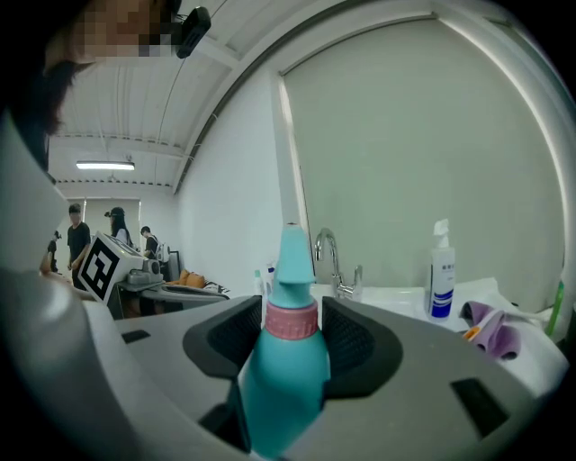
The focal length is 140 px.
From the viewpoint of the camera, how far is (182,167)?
2.34 metres

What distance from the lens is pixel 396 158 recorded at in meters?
0.47

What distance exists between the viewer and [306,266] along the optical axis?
0.251 feet

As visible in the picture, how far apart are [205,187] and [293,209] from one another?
1327 millimetres

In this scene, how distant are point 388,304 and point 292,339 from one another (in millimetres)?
425

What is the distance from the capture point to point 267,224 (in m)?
0.72

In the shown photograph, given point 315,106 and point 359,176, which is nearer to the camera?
point 359,176

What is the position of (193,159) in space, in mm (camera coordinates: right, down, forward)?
(-1866, -1373, 2139)

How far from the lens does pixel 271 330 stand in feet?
0.24

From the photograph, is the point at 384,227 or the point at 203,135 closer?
the point at 384,227

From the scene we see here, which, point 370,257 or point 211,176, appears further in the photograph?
point 211,176

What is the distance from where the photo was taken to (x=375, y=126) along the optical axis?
1.651ft

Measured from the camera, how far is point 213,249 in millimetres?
1267

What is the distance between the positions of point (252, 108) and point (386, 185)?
3.660 feet

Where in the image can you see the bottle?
(288,369)

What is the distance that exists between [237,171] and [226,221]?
402 mm

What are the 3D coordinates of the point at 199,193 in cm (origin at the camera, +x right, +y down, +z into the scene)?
(-124.5, -51.9, 164.8)

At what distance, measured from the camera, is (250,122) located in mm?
849
